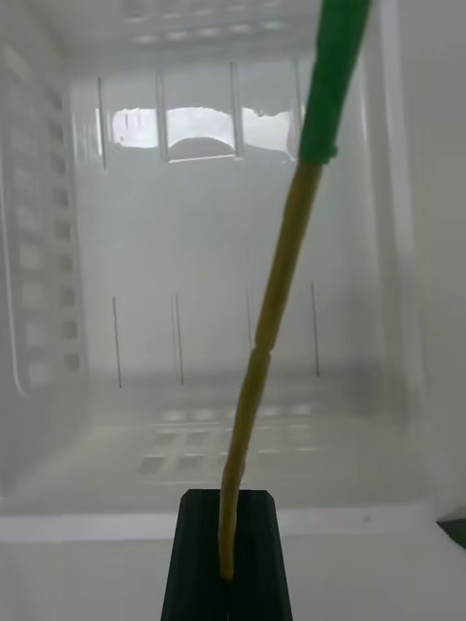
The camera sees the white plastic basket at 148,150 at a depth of 0.304 metres.
